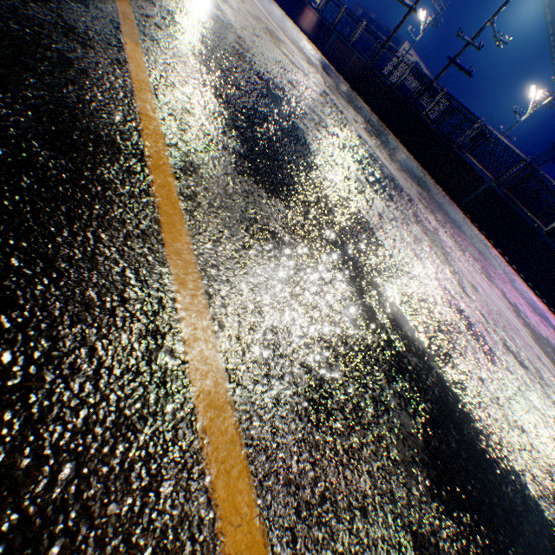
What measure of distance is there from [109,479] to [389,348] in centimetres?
164

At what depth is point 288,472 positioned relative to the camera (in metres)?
0.96

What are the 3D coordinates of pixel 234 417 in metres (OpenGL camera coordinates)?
(-0.15, -0.49, -0.96)

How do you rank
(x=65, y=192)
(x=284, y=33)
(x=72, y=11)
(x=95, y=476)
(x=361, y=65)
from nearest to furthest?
(x=95, y=476), (x=65, y=192), (x=72, y=11), (x=284, y=33), (x=361, y=65)

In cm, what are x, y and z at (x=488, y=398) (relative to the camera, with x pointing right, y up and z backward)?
(176, -101, -231)

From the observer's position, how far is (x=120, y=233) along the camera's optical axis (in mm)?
1120

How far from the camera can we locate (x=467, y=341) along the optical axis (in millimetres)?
2828

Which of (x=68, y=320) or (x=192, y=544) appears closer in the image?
(x=192, y=544)

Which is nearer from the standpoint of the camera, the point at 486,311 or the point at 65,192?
the point at 65,192

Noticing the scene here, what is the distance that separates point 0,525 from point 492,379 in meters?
3.33

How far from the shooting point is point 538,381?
352 cm

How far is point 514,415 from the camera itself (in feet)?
7.97

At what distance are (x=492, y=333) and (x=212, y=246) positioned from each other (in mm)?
3841

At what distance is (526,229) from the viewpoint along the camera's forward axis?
10.0m

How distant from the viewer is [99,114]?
4.83ft

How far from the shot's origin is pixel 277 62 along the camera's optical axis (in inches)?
233

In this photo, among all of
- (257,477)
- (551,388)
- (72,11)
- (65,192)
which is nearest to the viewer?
(257,477)

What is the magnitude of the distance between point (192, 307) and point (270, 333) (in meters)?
0.38

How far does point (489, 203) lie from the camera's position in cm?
1091

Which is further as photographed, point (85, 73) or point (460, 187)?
point (460, 187)

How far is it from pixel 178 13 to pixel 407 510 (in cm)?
526

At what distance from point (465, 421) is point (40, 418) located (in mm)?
2282

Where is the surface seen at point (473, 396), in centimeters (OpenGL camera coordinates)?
(153, -93, -217)
